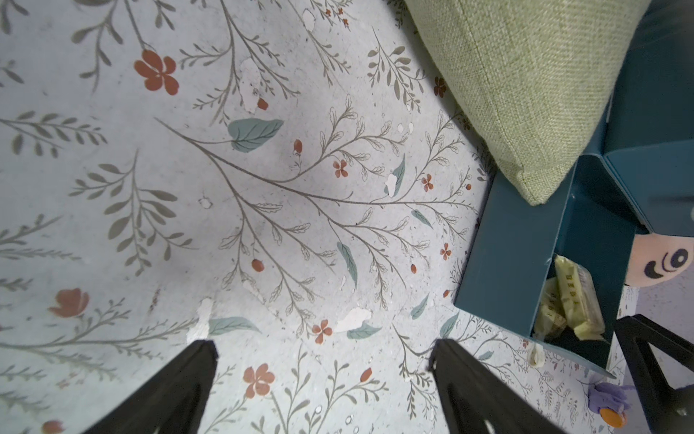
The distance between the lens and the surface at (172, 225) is 12cm.
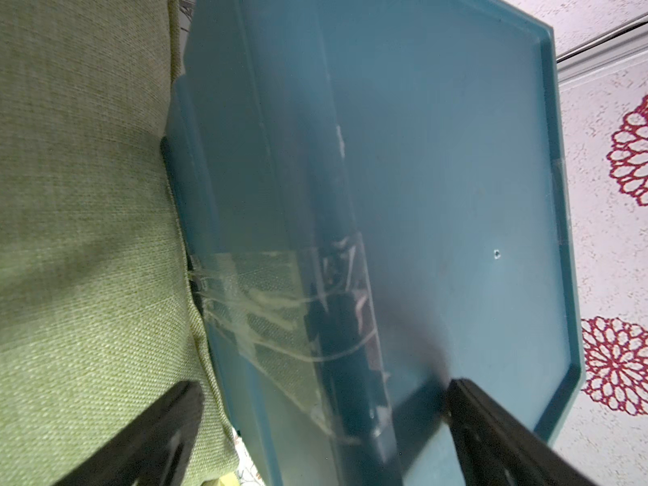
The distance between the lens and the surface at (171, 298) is 16cm.
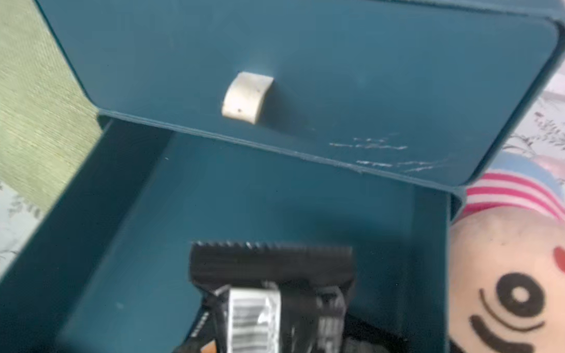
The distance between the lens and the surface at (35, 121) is 25cm.
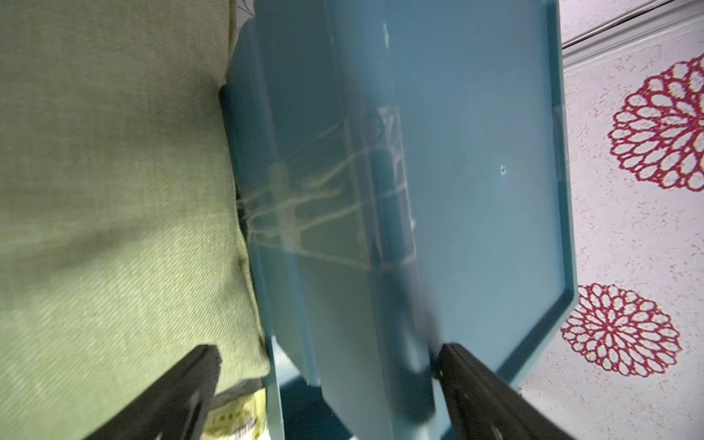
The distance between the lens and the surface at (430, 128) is 9cm.
